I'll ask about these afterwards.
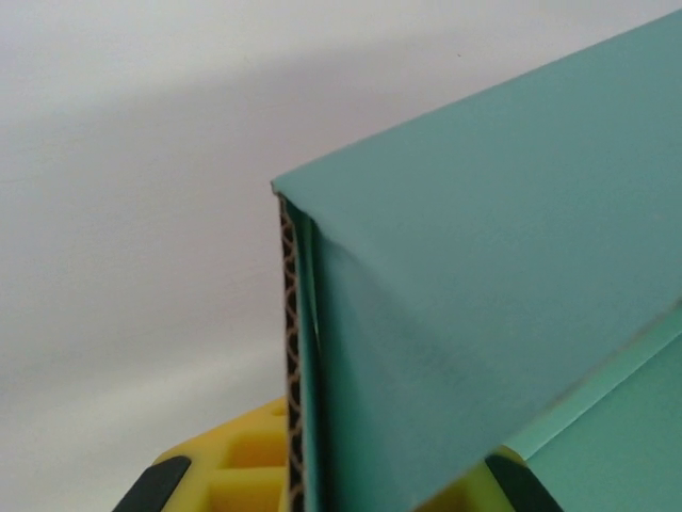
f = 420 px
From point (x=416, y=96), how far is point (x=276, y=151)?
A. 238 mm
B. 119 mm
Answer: B.
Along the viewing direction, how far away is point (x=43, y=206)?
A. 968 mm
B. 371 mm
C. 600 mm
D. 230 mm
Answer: D.
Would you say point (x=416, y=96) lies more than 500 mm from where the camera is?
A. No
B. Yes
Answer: A.
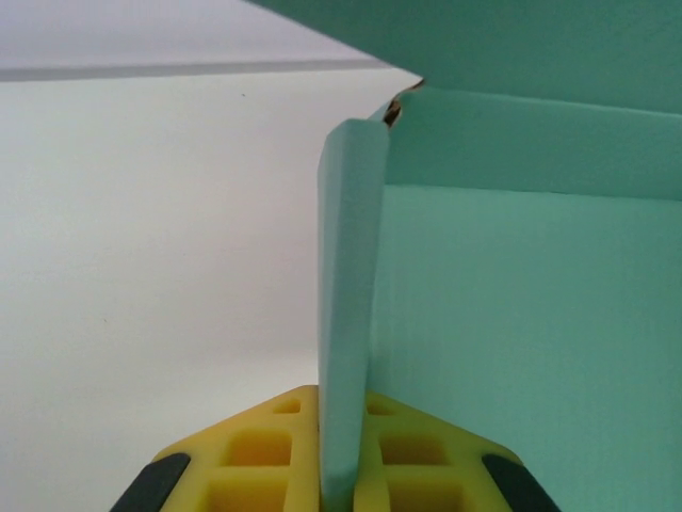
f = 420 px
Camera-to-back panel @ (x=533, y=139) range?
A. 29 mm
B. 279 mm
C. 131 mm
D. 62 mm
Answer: C.
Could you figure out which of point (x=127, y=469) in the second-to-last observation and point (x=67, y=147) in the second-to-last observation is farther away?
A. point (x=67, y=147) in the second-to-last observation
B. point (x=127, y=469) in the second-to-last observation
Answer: A.
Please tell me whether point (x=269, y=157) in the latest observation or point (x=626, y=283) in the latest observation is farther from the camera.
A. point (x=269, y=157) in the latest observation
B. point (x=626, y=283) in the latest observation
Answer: A.
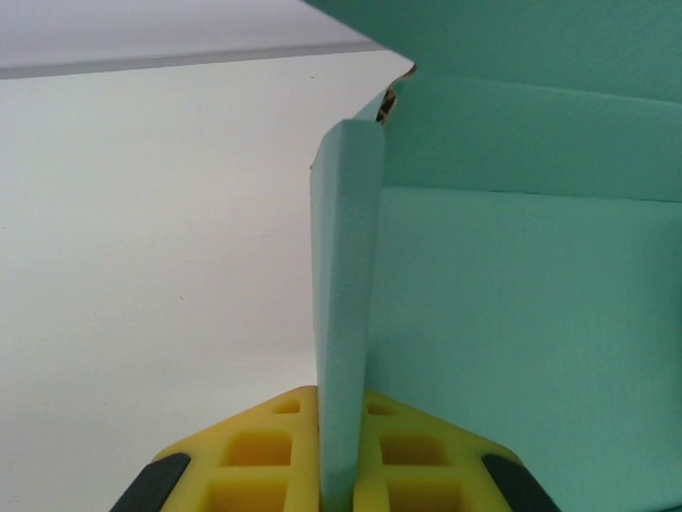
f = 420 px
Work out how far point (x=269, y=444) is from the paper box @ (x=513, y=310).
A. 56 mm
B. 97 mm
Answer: B.
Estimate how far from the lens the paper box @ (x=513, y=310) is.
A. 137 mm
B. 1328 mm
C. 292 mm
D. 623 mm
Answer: A.
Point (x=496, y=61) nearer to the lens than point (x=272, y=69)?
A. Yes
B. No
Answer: A.
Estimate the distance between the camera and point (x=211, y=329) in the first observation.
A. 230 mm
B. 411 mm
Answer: A.
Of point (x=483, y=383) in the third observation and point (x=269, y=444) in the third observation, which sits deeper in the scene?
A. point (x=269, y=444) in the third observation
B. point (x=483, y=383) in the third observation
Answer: B.
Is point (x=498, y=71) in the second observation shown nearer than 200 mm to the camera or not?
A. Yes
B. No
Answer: A.
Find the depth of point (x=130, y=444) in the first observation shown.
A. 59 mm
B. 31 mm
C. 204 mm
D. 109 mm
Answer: C.
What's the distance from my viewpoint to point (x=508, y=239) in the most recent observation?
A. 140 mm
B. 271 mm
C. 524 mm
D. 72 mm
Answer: A.
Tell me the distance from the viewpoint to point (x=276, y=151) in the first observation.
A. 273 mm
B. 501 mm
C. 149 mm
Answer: A.
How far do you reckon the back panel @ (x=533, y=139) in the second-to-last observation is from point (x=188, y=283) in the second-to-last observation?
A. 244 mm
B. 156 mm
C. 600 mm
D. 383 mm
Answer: A.
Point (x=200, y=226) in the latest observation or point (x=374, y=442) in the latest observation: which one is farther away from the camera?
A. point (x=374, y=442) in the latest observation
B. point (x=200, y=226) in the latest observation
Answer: B.
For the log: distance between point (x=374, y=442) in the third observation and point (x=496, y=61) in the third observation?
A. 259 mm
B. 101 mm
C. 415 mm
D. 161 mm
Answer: B.
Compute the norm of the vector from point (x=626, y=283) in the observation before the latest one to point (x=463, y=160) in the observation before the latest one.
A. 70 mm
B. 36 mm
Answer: A.
